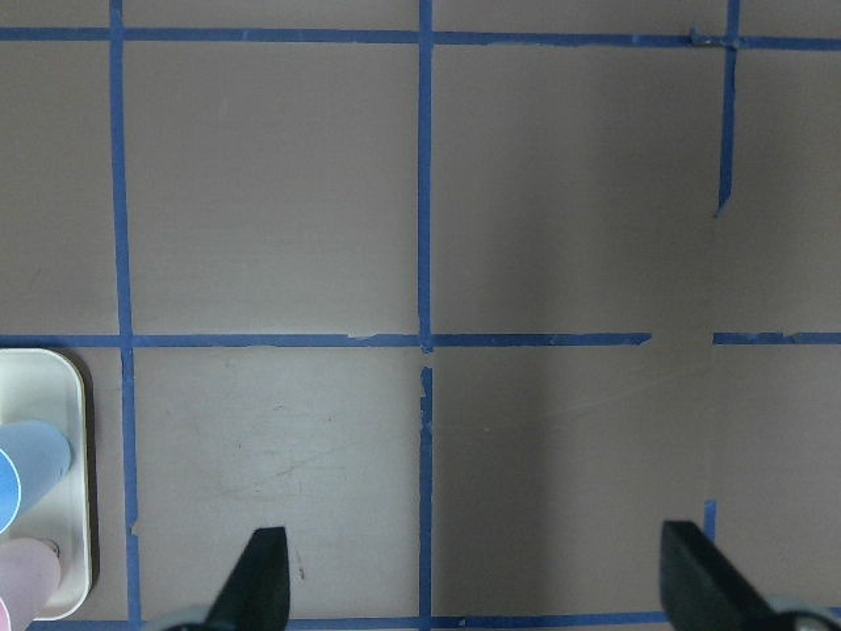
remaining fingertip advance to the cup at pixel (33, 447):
0.27 m
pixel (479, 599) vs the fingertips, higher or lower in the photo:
lower
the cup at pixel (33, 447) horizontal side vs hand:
left
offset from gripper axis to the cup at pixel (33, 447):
0.30 m to the left / 0.07 m down
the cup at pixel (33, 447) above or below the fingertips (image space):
above
